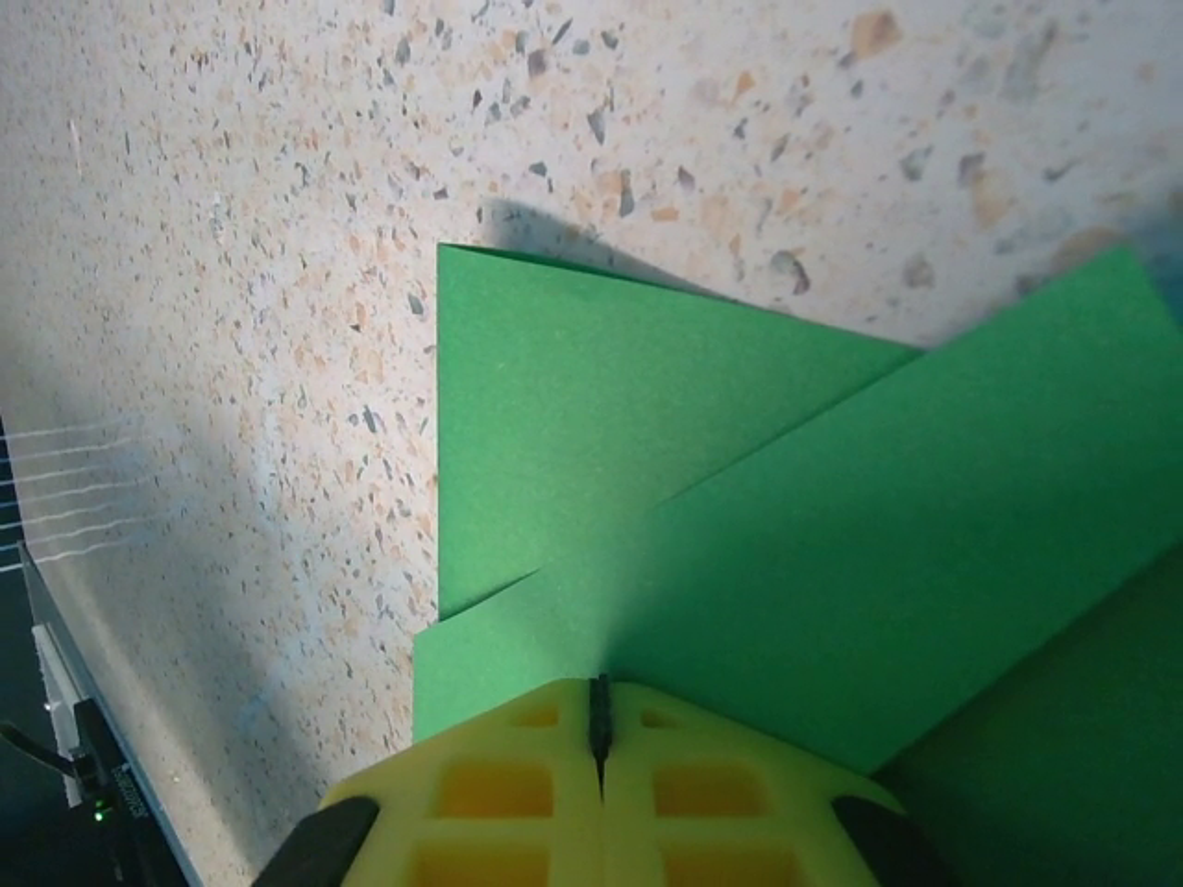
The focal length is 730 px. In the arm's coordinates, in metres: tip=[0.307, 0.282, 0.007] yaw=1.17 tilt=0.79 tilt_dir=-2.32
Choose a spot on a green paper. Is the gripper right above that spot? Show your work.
Green paper: at (853, 581)
Where the gripper would land: (613, 714)
Offset right in the picture ~ 0.032 m
Offset up in the picture ~ 0.028 m
Picture right, in the arm's axes = (cos(yaw), sin(yaw)) = (cos(1.17), sin(1.17)) = (0.390, 0.921)
Picture up, in the arm's axes = (-sin(yaw), cos(yaw)) = (-0.921, 0.390)
Move = offset right * picture right + offset up * picture up = 0.032 * (0.390, 0.921) + 0.028 * (-0.921, 0.390) = (-0.013, 0.040) m
Goal = tip + move = (0.307, 0.282) + (-0.013, 0.040) = (0.294, 0.322) m
Distance to move = sqrt((-0.013)**2 + 0.040**2) = 0.042 m
Lined up (within 0.02 m)? 0.042 >= 0.02, so no
